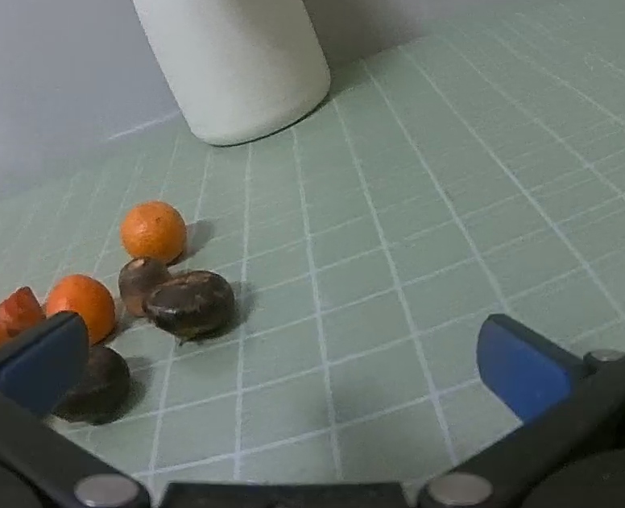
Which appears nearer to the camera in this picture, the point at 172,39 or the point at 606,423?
the point at 606,423

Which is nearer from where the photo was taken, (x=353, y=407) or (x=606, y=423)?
(x=606, y=423)

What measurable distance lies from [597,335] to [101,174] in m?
0.462

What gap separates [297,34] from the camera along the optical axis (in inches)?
17.08

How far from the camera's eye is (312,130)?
433 millimetres

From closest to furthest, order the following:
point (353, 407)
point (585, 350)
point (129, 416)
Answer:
point (585, 350) → point (353, 407) → point (129, 416)

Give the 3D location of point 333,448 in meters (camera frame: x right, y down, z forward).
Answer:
(0.007, 0.066, 0.196)

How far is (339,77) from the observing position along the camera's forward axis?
51.0 cm

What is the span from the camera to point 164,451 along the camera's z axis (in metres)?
0.221

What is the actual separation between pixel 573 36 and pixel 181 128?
0.365 meters

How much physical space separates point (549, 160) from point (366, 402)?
0.528ft

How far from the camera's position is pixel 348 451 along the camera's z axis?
192 millimetres

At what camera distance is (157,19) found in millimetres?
411

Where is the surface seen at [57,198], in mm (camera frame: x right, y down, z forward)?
(-237, -48, 521)

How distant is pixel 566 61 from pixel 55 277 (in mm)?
382

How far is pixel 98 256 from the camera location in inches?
15.36

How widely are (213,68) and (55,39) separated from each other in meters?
0.216

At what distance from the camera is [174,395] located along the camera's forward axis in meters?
0.246

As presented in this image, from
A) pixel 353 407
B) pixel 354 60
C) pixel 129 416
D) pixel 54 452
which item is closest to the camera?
pixel 54 452

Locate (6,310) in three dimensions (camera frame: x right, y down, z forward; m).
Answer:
(-0.180, 0.038, 0.322)

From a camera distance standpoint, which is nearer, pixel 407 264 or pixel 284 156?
pixel 407 264

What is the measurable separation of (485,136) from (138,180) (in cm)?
28.7

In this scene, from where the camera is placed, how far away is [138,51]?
53.2 cm
